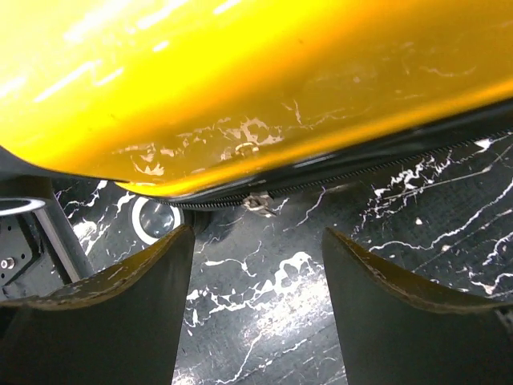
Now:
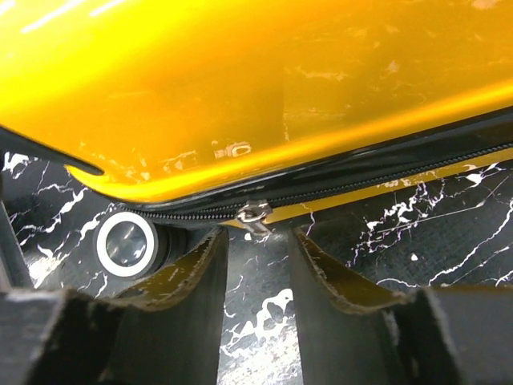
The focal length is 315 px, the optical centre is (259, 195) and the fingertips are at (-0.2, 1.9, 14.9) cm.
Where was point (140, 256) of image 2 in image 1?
[169, 228]
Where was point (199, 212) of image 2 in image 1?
[211, 201]
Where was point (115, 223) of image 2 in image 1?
[145, 200]
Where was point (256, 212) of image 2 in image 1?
[260, 201]
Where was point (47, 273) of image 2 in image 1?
[94, 241]
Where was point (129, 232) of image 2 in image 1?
[159, 207]
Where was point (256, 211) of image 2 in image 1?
[259, 200]
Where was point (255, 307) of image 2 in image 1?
[273, 268]
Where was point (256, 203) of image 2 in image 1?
[259, 194]
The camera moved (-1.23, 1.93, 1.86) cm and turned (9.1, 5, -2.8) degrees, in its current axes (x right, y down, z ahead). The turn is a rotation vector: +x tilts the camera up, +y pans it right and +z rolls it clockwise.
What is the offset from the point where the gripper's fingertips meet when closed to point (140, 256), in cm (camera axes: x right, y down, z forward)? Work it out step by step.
Same point in image 1: (169, 228)
Lens distortion: small
Corrected for the turn = (169, 228) rotated by (-9.1, -5, 2.8) degrees = (132, 276)
Disparity in y = 276 − 256 = 20 px
Pixels from centre = 276 − 195 = 81 px
Depth = (focal length × move down − pixels from centre × move ahead) ÷ disparity = (315 × 1.93 − 81 × 1.86) ÷ 20 = (607.95 − 150.66) ÷ 20 = 457.29 ÷ 20 = 22.9 cm
Right of the camera = (x − centre x) × depth ÷ focal length = (140 − 259) × 22.9 ÷ 315 = -8.7 cm
Down from the camera = (y − centre y) × depth ÷ focal length = (256 − 195) × 22.9 ÷ 315 = 4.4 cm
Offset = (right, down, depth) − fingertips = (-8.7, 4.4, 22.9) − (-0.2, 1.9, 14.9) = (-8.5, 2.5, 8.0) cm
Is that point where the fingertips would close? no
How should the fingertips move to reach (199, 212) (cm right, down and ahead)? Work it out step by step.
Same point in image 1: (211, 201)
Lens distortion: small
Corrected for the turn = (211, 201) rotated by (-9.1, -5, 2.8) degrees = (180, 249)
Disparity in y = 249 − 212 = 37 px
Pixels from centre = 249 − 195 = 54 px
Depth = (focal length × move down − pixels from centre × move ahead) ÷ disparity = (315 × 1.93 − 54 × 1.86) ÷ 37 = (607.95 − 100.44) ÷ 37 = 507.51 ÷ 37 = 13.7 cm
Right of the camera = (x − centre x) × depth ÷ focal length = (199 − 259) × 13.7 ÷ 315 = -2.6 cm
Down from the camera = (y − centre y) × depth ÷ focal length = (212 − 195) × 13.7 ÷ 315 = 0.7 cm
Offset = (right, down, depth) − fingertips = (-2.6, 0.7, 13.7) − (-0.2, 1.9, 14.9) = (-2.4, -1.2, -1.2) cm
Is that point where the fingertips would close? maybe
